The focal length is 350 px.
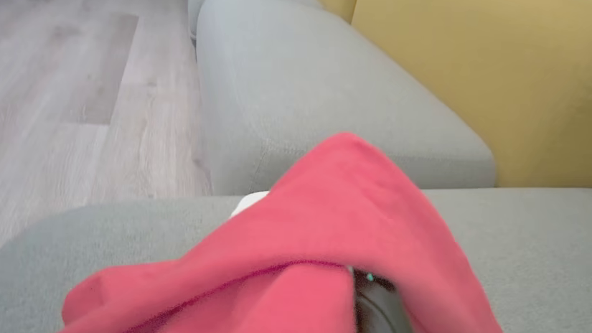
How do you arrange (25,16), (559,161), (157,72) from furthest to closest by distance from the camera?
(25,16), (157,72), (559,161)

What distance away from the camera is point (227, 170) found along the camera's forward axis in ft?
2.152

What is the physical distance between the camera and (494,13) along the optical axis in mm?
818

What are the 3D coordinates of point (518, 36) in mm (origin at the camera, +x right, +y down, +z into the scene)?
(492, -290, 748)

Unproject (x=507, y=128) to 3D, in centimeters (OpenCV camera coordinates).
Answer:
(47.3, -8.6, 75.7)

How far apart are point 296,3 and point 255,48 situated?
0.755 metres

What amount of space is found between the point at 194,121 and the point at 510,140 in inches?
37.80

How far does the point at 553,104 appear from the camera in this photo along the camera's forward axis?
0.663m

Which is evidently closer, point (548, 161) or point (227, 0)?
point (548, 161)

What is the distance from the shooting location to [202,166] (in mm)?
1063

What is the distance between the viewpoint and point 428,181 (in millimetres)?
673

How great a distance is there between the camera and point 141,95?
4.346 ft

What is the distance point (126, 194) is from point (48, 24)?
4.098 feet

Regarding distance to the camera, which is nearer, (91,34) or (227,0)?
(227,0)

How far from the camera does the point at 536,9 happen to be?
0.723 m

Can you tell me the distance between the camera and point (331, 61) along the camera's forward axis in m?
0.924

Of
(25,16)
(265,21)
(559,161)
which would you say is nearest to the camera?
(559,161)

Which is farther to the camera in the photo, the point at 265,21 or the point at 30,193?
the point at 265,21

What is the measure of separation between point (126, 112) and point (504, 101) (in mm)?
1100

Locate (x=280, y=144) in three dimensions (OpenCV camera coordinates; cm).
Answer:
(-2.3, -3.5, 59.4)

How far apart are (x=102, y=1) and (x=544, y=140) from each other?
2287 mm

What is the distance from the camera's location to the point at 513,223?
0.488 metres

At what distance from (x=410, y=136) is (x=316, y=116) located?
194 millimetres
